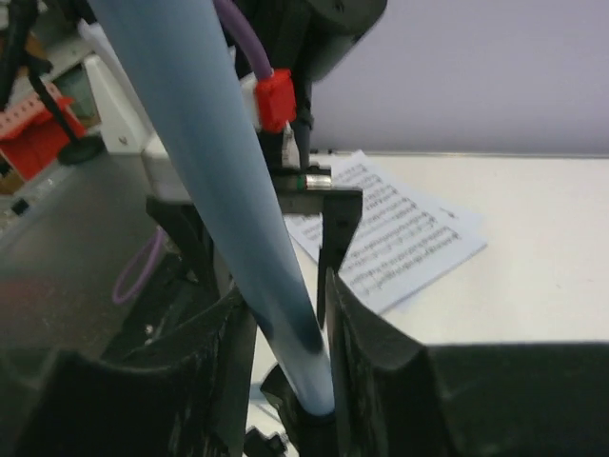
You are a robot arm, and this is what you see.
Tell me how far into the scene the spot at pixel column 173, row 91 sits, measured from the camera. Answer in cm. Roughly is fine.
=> 7 centimetres.
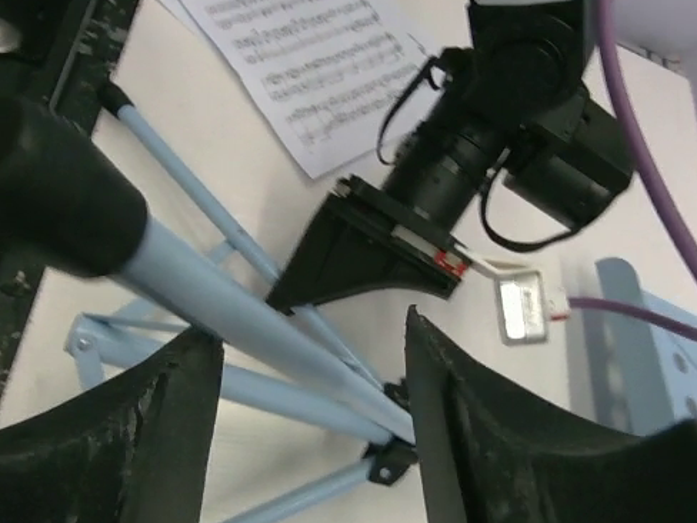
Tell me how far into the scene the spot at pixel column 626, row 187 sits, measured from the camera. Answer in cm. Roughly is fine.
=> 34 centimetres.
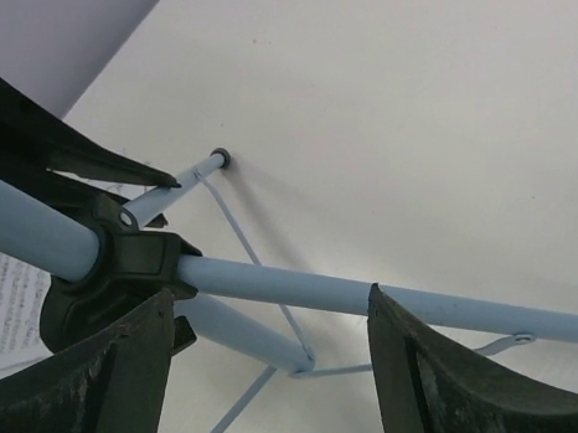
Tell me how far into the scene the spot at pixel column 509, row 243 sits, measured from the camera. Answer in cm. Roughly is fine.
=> 34 centimetres.
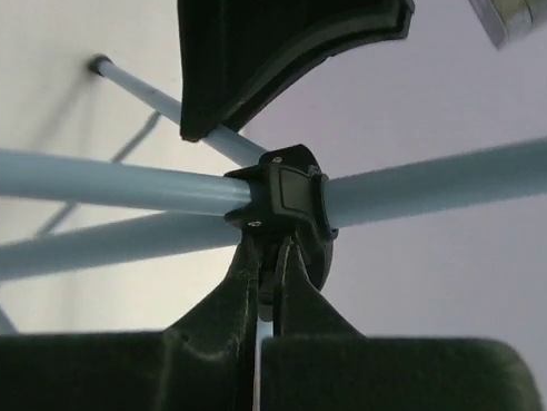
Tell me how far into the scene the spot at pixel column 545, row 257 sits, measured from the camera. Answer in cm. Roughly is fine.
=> 51 centimetres.
